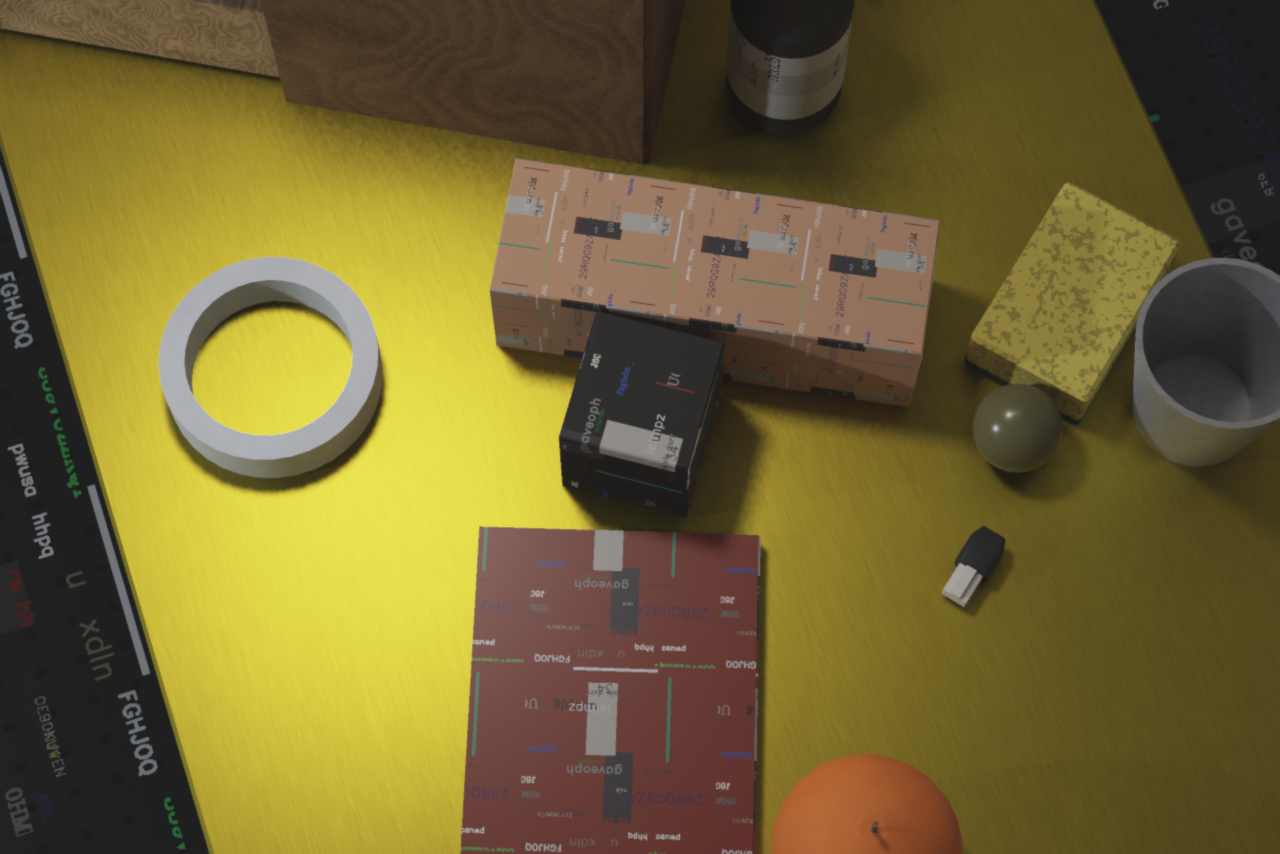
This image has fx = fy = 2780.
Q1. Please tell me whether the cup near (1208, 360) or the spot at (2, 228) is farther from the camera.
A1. The spot at (2, 228).

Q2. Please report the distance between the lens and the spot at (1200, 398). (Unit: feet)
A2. ~4.2 ft.

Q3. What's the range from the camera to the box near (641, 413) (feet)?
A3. ~4.0 ft.

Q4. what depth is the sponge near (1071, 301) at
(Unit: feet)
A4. ~4.1 ft.

